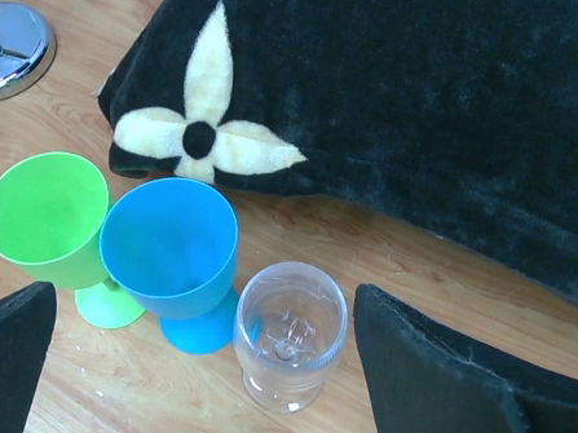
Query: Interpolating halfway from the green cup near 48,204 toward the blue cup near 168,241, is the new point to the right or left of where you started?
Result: Right.
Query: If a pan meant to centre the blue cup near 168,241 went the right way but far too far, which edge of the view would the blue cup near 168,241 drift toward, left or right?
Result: Right.
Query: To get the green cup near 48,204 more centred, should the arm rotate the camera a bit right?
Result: No.
